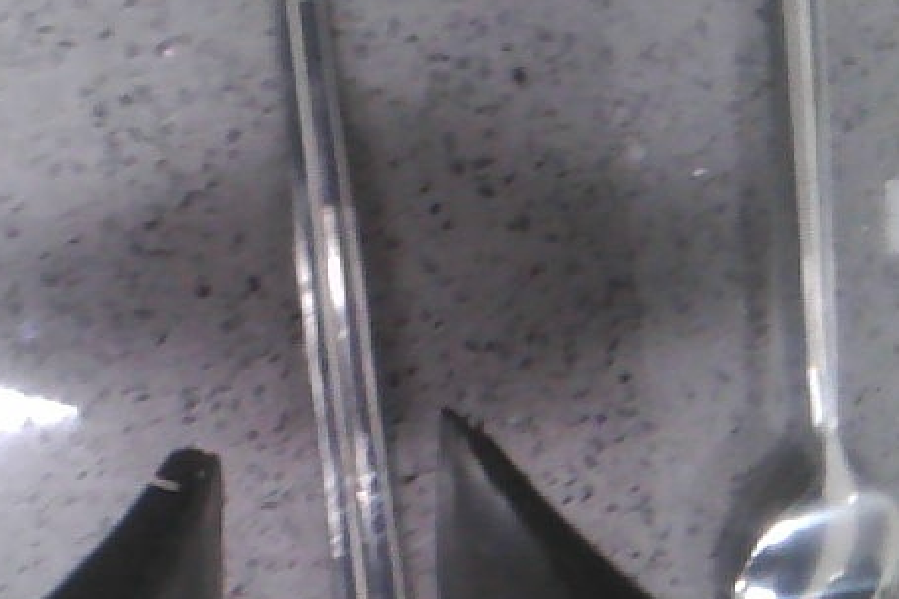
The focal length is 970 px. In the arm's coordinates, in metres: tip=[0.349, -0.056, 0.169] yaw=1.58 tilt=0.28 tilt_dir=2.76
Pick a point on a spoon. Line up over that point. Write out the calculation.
Spoon: at (818, 580)
Where the gripper would land: (305, 397)
Gap right in the picture: about 0.101 m
Gap up in the picture: about -0.043 m
Picture right, in the arm's axes = (cos(yaw), sin(yaw)) = (cos(1.58), sin(1.58)) = (-0.009, 1.000)
Picture up, in the arm's axes = (-sin(yaw), cos(yaw)) = (-1.000, -0.009)
Move = gap right * picture right + gap up * picture up = 0.101 * (-0.009, 1.000) + (-0.043) * (-1.000, -0.009) = (0.042, 0.101) m
Goal = tip + move = (0.349, -0.056) + (0.042, 0.101) = (0.391, 0.045) m
Length of the move = sqrt(0.042^2 + 0.101^2) = 0.109 m
Lined up to begin with (within 0.02 m)? 0.109 >= 0.02, so no
